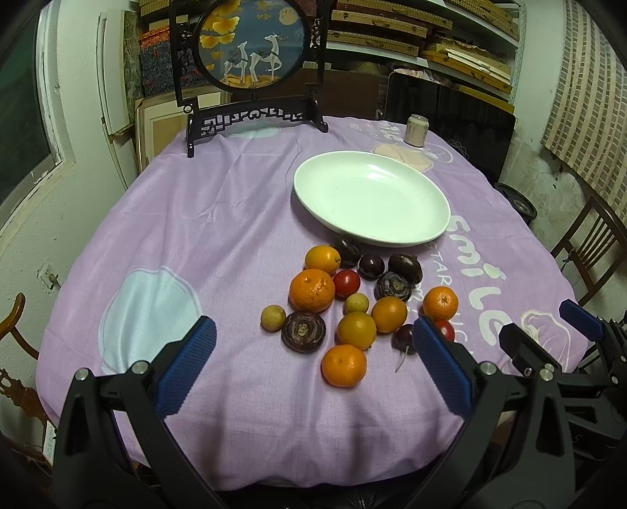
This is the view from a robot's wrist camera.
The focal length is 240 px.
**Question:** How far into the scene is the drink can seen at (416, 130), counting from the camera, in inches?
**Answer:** 23.0

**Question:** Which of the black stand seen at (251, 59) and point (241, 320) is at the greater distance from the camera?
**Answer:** black stand seen at (251, 59)

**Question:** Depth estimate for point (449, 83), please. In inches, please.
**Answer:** 42.9

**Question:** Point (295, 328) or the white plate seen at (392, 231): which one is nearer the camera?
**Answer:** point (295, 328)

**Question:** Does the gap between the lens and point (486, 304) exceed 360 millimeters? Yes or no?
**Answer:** no

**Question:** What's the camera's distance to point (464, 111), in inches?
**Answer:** 41.7

